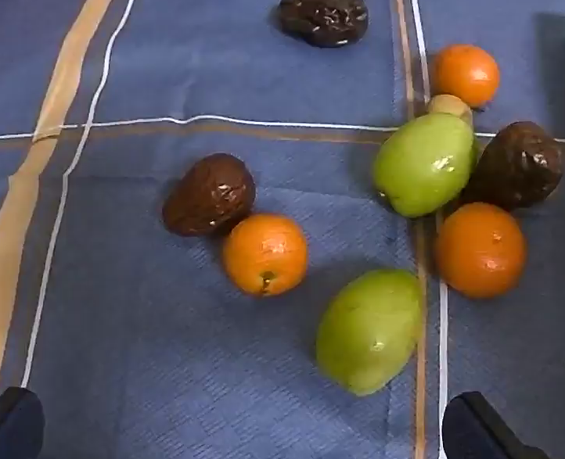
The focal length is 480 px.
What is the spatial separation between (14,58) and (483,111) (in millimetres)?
340

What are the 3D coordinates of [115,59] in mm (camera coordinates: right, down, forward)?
(-110, -115, 293)

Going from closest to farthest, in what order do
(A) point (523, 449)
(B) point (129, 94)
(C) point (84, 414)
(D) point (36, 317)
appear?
(A) point (523, 449) < (C) point (84, 414) < (D) point (36, 317) < (B) point (129, 94)

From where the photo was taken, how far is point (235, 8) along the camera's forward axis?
0.294m

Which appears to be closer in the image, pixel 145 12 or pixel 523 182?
pixel 523 182

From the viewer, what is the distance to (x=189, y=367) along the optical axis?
0.659ft

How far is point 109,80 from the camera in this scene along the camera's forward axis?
11.25 inches

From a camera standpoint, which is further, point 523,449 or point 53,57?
point 53,57

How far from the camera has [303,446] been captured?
0.179 metres

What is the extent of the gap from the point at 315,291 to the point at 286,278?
2.0cm

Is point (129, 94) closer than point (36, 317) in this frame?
No

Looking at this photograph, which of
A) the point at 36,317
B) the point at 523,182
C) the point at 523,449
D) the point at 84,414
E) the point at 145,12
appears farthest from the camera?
the point at 145,12

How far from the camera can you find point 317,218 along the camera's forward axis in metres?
0.222

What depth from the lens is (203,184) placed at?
210mm

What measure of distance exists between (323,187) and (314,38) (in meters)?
0.096

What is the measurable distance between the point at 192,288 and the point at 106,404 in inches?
2.67

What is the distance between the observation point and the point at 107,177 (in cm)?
25.2

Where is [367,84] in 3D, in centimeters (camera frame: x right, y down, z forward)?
(4.7, -7.9, 25.1)

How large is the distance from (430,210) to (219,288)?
0.327 ft

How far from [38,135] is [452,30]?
0.267 meters

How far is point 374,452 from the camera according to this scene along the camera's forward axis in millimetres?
173

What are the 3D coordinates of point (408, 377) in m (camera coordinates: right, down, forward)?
(0.052, 0.060, 0.186)

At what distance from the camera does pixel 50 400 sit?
0.202 m
